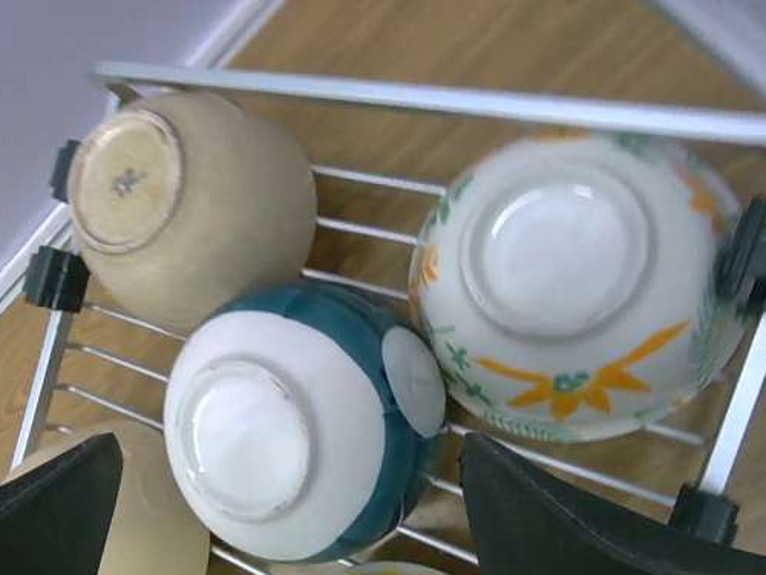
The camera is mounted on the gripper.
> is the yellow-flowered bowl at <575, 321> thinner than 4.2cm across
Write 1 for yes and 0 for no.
0
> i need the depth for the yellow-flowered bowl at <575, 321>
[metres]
0.178m or so.
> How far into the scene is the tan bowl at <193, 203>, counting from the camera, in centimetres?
Estimated at 23.2cm.
